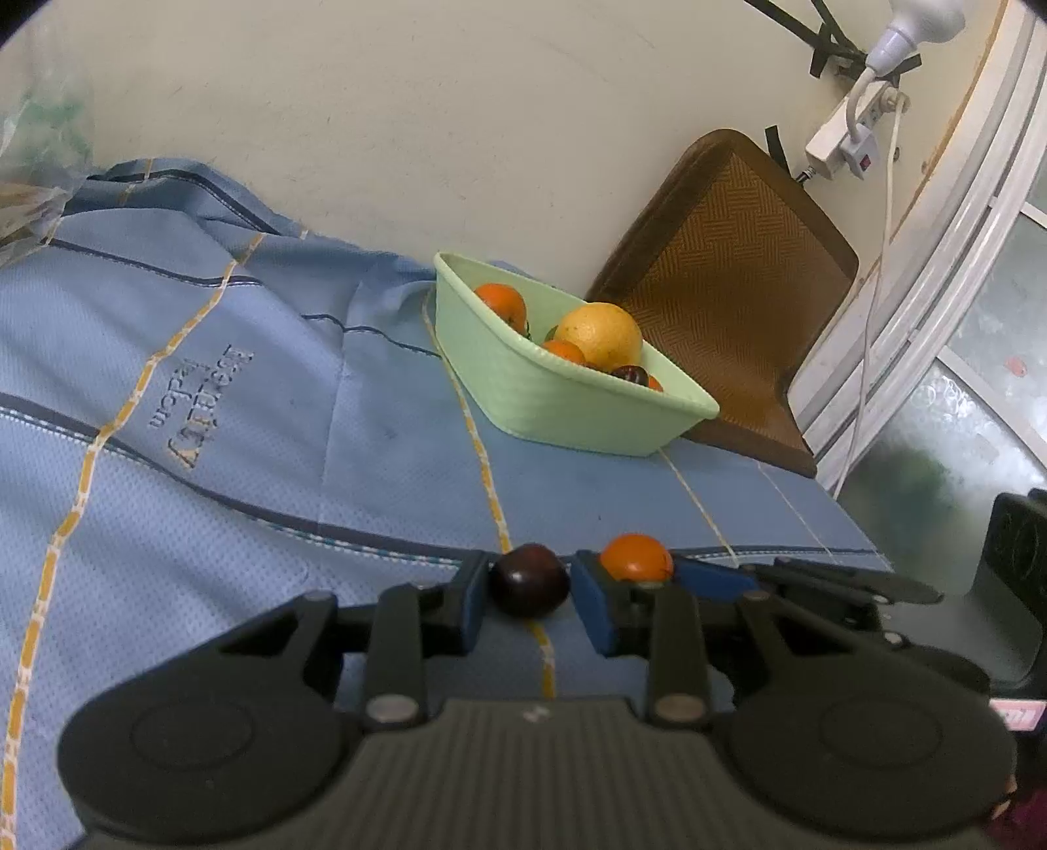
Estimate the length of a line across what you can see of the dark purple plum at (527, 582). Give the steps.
Physical size ≈ 2.4 cm
Edges: (511, 550), (544, 616)
Size in the image = √((544 − 511)² + (616 − 550)²) = 74 px
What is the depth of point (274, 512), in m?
0.142
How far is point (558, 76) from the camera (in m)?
0.300
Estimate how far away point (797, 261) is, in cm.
47.4
